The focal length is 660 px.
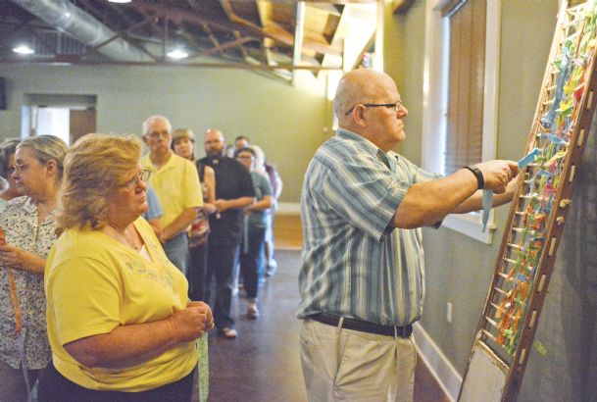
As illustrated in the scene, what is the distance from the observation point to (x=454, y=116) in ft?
13.8

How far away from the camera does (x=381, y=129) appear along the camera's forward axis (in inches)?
75.2

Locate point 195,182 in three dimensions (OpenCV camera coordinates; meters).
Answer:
(-0.64, -0.11, 4.07)

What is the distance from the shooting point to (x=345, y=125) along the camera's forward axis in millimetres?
1944

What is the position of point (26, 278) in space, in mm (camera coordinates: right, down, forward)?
(-943, 271, 2275)

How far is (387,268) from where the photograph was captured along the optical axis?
1871 mm

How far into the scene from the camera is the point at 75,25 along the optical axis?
10.2m

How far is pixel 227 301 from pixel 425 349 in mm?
1560

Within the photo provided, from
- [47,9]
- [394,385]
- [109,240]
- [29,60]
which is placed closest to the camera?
[109,240]

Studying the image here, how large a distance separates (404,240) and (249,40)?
37.2ft

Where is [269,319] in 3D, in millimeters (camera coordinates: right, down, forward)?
(-264, 1060, 5879)

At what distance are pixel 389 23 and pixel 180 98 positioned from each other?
34.3 feet

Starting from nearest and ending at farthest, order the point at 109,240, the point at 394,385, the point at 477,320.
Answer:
the point at 109,240 → the point at 394,385 → the point at 477,320

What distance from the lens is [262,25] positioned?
11172mm

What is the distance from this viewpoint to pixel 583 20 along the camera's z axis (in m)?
1.89

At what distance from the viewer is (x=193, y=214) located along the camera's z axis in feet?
13.2

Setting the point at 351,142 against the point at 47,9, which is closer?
the point at 351,142

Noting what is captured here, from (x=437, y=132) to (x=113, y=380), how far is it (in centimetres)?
329

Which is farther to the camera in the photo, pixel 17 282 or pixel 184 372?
pixel 17 282

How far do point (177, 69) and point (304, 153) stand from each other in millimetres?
3591

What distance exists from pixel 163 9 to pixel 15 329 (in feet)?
27.5

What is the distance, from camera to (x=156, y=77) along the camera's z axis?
15.4 m

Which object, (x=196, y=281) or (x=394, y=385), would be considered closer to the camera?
(x=394, y=385)
